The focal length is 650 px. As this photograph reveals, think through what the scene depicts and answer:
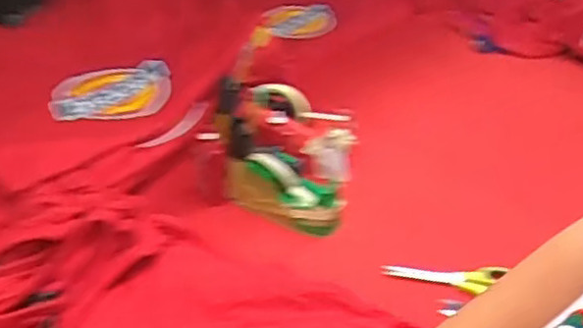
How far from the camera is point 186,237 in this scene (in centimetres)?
85.0

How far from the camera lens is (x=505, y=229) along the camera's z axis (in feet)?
4.472

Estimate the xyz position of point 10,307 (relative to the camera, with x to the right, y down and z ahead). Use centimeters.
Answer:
(-30.9, 15.8, 70.1)

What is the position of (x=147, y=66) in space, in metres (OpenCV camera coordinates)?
(-0.243, -0.165, 1.097)

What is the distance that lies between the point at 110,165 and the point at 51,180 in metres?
0.099

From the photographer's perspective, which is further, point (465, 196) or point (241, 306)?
point (465, 196)

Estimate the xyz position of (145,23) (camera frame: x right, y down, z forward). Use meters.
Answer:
(-0.257, -0.248, 1.148)

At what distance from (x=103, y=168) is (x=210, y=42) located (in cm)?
44.5

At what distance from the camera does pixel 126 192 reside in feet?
2.932

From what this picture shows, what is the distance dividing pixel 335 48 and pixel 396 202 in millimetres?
350

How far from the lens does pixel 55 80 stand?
1040 millimetres

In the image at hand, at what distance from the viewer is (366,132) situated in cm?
133.1

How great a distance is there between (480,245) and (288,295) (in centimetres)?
70.8

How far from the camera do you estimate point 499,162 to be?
1.385 m

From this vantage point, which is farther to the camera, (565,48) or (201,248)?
(565,48)

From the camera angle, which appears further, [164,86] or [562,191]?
[562,191]

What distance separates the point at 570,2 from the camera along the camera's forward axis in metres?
1.472

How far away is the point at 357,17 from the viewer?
1458 millimetres

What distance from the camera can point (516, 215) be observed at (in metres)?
1.375

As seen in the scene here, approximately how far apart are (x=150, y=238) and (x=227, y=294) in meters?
0.124

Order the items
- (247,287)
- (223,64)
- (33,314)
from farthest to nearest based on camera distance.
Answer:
(223,64) → (247,287) → (33,314)

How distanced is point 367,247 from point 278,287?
0.525 m

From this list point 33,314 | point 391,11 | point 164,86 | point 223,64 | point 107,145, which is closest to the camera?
point 33,314
